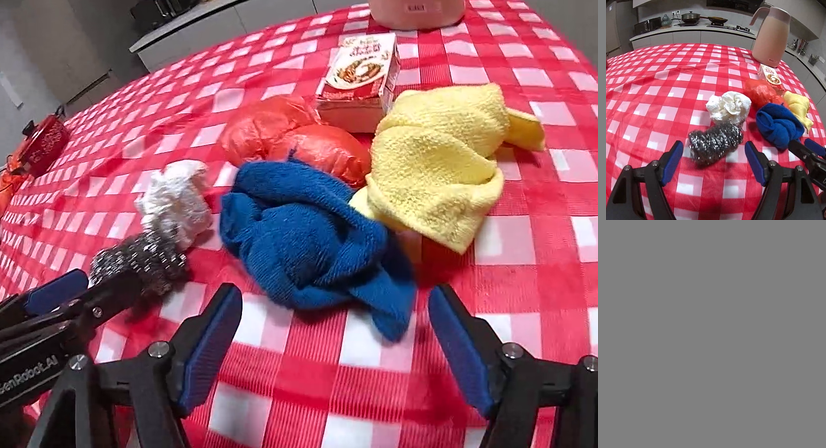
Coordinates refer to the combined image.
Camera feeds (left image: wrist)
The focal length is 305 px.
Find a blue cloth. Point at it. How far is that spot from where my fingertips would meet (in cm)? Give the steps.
Where the fingertips would meet: at (336, 290), depth ≈ 12.9 cm
Blue cloth: at (309, 237), depth ≈ 13.5 cm
Ahead = object depth − fingertip depth = 13.5 − 12.9 = 0.6 cm
Right of the fingertips ≈ -1.2 cm
Down from the fingertips ≈ -2.3 cm
Total distance = √(ahead² + right² + down²) = √(0.6² + (-1.2)² + (-2.3)²) = 2.7 cm
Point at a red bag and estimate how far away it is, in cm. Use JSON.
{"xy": [296, 140], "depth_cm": 16.7}
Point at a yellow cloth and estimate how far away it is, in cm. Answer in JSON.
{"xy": [440, 163], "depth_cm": 13.9}
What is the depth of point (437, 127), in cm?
14.2
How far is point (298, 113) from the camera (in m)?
0.184
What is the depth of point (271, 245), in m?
0.140
